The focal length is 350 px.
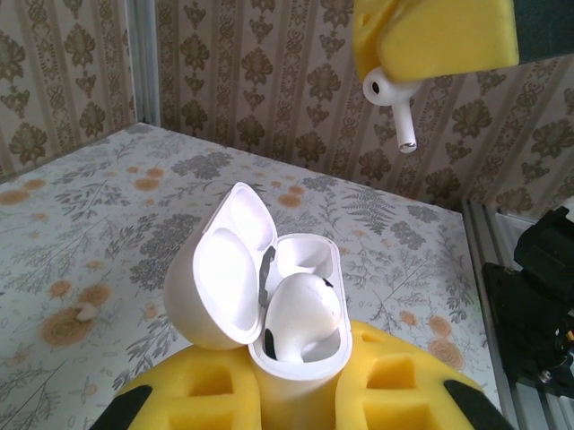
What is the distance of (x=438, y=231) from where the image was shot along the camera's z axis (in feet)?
1.951

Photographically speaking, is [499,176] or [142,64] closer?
[499,176]

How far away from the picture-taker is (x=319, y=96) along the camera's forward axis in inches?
27.34

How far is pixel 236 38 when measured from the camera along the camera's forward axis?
0.689 m

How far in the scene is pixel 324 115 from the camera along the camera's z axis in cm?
71.1

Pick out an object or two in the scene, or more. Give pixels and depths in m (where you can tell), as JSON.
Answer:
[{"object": "case", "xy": [270, 296]}, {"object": "table", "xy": [91, 225], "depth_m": 0.472}]

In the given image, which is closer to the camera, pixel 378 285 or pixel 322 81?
pixel 378 285

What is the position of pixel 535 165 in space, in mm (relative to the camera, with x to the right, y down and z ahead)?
(453, -93, 637)

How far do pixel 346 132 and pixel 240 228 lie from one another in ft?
2.156

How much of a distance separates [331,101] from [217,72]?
25.2cm

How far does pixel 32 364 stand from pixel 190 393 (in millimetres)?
337

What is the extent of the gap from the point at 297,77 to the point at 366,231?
0.343m

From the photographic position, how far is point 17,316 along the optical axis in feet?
1.132

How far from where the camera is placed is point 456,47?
10.1 cm

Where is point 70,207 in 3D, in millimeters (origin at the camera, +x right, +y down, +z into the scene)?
(-315, -12, 496)

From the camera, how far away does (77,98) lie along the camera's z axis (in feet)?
2.125

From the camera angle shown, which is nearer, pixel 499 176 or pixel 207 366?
pixel 207 366

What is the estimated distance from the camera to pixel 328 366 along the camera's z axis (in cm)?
6.4
